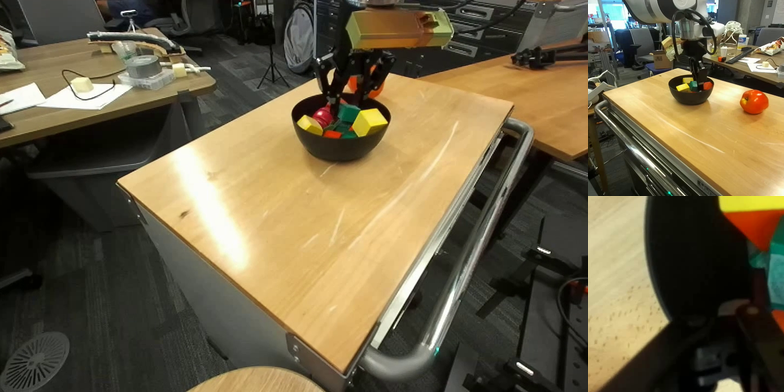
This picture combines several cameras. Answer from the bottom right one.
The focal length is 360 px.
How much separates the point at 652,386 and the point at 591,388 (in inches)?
7.81

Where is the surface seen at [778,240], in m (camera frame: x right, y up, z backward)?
(0.036, 0.021, -0.135)

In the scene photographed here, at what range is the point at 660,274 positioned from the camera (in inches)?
5.76

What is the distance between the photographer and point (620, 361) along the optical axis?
0.261m

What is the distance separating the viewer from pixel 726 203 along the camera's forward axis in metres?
0.127

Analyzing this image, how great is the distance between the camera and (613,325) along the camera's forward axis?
245mm

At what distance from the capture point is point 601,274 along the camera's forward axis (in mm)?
225

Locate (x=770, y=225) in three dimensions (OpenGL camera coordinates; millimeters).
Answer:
(36, 30, -151)

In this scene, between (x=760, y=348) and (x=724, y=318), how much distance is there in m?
0.036

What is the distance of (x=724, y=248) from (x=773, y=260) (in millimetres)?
44

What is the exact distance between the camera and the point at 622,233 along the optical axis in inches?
8.22

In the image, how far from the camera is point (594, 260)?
22.0 cm

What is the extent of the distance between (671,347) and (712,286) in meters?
0.070

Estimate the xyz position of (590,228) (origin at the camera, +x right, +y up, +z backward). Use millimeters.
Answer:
(-51, 36, -209)

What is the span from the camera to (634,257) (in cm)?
21.6

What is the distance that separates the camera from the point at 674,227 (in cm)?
14.8
